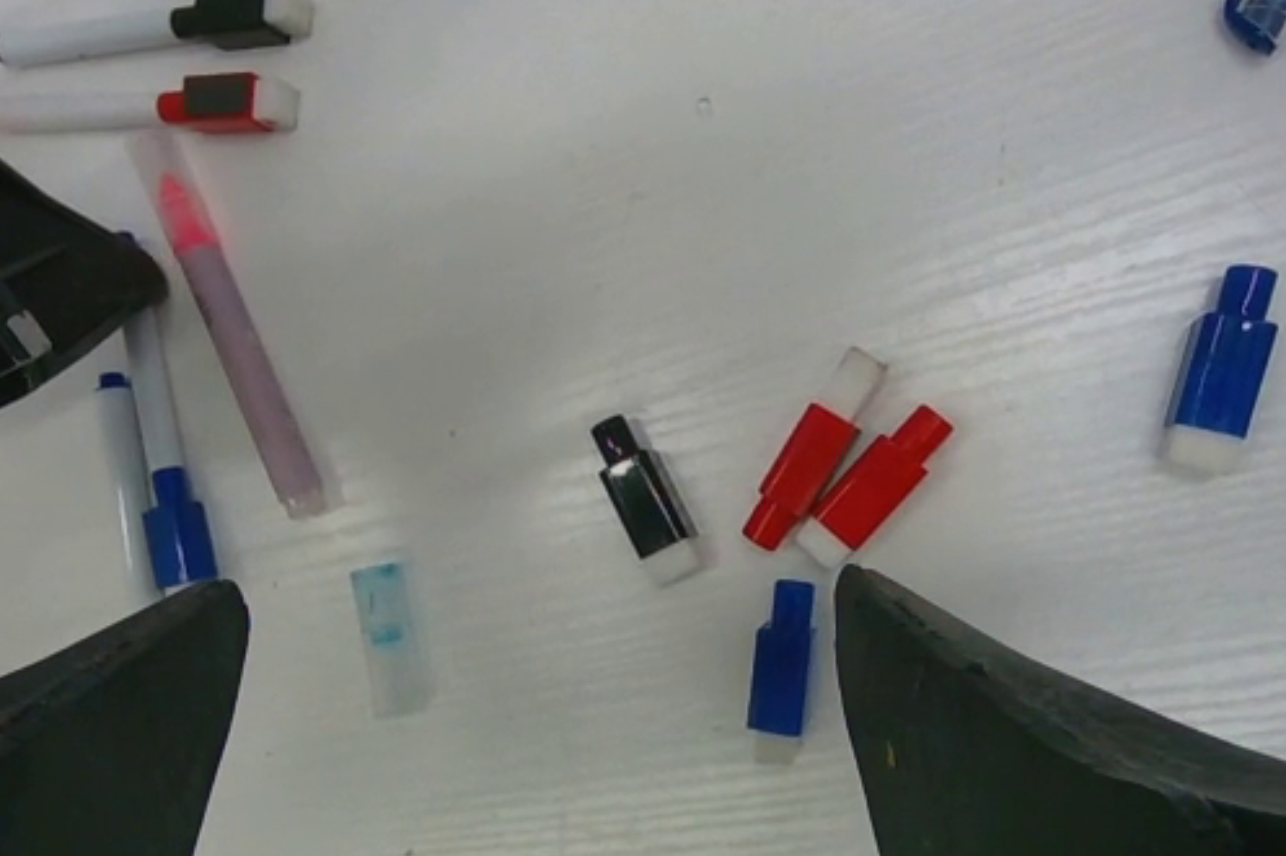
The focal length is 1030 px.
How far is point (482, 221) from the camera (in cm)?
26.0
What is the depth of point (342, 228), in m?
0.274
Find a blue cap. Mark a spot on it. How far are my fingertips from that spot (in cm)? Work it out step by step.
Where the fingertips would meet: at (535, 602), depth: about 14.9 cm
Blue cap: at (787, 637), depth: about 22.5 cm
Forward = object depth - fingertip depth = 22.5 - 14.9 = 7.6 cm
Right of the fingertips: about 5.3 cm
Down from the fingertips: about 1.8 cm
Total distance = sqrt(forward^2 + right^2 + down^2) = sqrt(7.6^2 + 5.3^2 + 1.8^2) = 9.4 cm
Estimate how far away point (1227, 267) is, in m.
0.205
